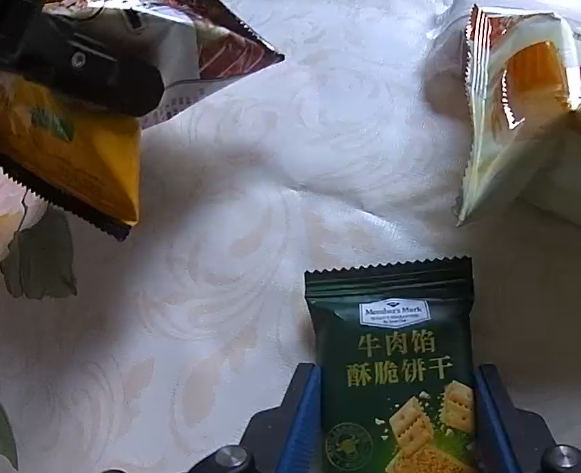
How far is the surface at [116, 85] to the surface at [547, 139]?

0.134 m.

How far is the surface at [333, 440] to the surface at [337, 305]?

0.040 m.

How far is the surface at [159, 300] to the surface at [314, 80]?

0.121 m.

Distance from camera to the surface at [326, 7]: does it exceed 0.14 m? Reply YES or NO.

YES.

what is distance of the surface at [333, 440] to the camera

0.107 m.

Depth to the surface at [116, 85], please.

0.127 m.

